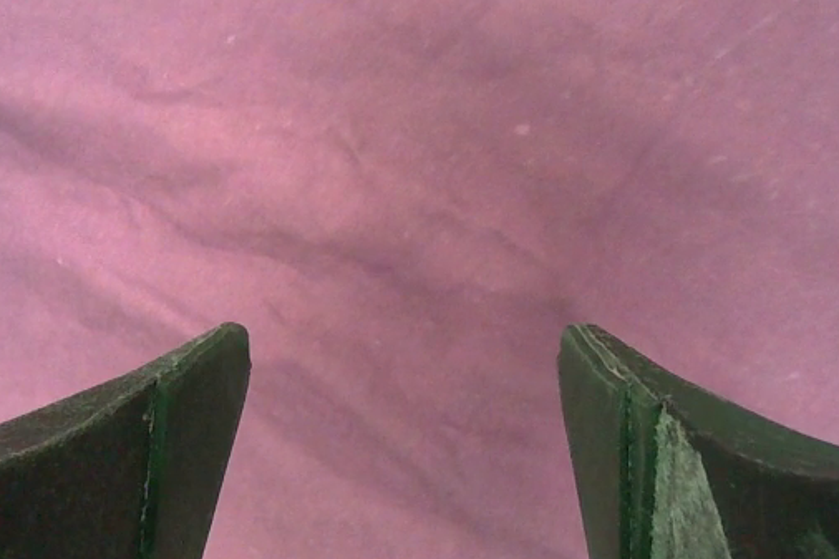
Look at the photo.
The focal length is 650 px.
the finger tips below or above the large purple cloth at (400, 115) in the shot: below
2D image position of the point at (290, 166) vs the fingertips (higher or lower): higher
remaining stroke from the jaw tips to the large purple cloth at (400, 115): 8.2 centimeters
